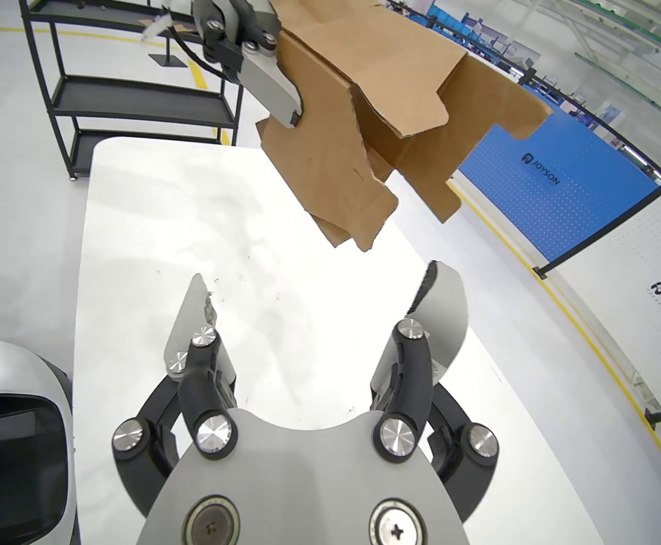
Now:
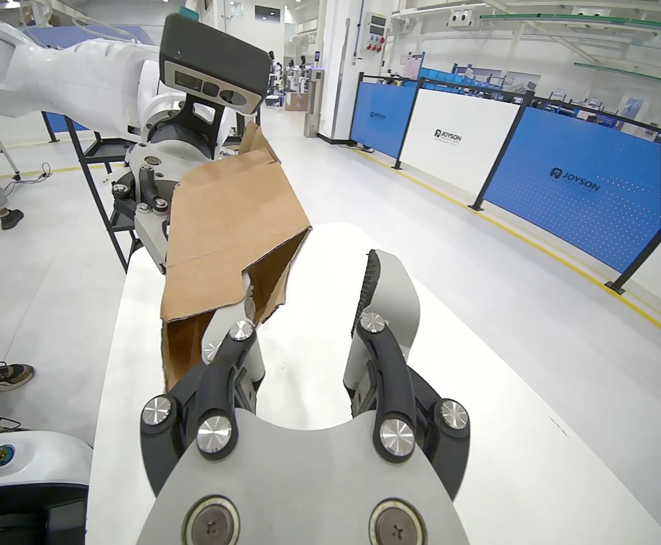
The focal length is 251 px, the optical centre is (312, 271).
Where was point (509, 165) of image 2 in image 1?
[488, 140]
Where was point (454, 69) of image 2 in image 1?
[464, 19]
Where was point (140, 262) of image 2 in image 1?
[107, 159]
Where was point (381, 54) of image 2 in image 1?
out of view
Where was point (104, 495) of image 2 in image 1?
[96, 410]
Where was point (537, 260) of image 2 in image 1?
[486, 235]
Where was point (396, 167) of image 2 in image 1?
hidden
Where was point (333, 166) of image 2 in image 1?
hidden
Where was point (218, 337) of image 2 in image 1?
moved
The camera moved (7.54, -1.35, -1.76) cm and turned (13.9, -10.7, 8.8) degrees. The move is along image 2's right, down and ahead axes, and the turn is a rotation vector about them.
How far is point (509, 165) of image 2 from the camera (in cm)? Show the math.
Same point in image 1: (488, 140)
Lens distortion: too large to triangulate
Estimated depth ~ 238.7 cm
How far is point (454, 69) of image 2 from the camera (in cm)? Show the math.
Same point in image 1: (464, 19)
Lens distortion: too large to triangulate
Estimated depth ~ 400.6 cm
